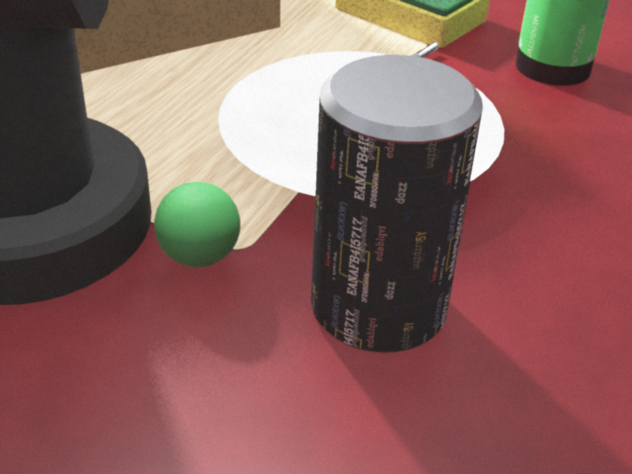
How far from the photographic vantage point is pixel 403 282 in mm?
380

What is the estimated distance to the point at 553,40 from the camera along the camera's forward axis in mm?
596

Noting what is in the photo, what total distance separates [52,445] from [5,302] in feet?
0.285

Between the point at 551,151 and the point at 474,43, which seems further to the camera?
the point at 474,43

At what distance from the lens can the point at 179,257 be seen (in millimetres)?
433

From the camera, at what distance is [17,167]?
0.407m

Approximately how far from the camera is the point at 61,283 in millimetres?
423

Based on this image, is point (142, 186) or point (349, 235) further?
point (142, 186)

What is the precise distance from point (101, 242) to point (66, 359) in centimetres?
5.8

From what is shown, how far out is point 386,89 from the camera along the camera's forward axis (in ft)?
1.171

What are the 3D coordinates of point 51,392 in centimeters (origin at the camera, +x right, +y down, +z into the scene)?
(-11.5, 6.7, 38.7)

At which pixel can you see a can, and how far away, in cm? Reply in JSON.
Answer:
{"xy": [390, 198], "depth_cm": 35.2}

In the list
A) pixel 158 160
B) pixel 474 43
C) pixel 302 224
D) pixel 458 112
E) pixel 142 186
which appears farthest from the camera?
pixel 474 43

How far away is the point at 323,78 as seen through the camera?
0.587m

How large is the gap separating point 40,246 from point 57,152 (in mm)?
45

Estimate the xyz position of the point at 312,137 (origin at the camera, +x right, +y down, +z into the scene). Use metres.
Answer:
(-0.002, -0.061, 0.544)

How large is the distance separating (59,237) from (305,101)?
215mm

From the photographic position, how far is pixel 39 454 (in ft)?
1.186
